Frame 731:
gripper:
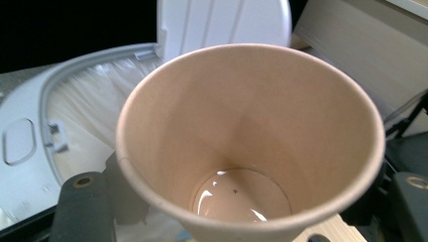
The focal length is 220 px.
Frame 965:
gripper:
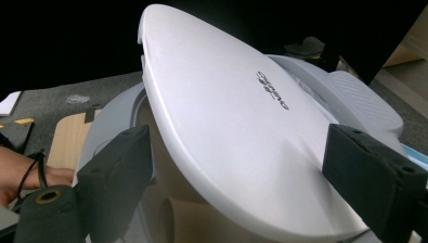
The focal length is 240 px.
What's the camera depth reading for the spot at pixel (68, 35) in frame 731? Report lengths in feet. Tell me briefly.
The depth is 4.2 ft.

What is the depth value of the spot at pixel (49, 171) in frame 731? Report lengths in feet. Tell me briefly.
About 0.5 ft.

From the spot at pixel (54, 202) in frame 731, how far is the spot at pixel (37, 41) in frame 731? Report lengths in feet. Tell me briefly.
They're about 5.0 ft apart.

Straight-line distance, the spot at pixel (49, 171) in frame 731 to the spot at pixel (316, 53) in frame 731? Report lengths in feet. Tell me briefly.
My estimate is 7.1 ft.

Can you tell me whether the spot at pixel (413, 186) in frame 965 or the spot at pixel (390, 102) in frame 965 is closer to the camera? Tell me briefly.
I'd say the spot at pixel (413, 186) in frame 965.

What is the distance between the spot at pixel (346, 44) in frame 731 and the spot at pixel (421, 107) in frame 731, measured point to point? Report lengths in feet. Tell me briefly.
Around 2.7 ft, point to point.

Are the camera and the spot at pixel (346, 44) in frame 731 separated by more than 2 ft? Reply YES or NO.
YES

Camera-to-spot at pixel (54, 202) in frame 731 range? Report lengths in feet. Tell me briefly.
Maybe 0.5 ft.

